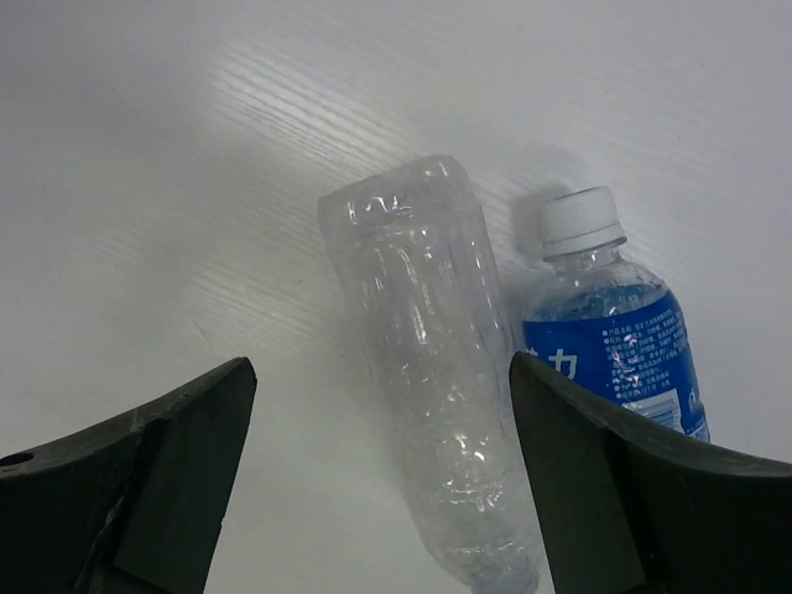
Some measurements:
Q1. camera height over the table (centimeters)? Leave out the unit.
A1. 22.4

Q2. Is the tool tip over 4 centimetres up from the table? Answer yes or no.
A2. Yes.

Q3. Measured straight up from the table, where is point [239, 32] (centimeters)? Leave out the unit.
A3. 0.0

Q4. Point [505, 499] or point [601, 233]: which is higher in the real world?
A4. point [601, 233]

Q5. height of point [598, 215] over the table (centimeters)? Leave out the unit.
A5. 4.0

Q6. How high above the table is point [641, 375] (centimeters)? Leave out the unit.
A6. 6.1

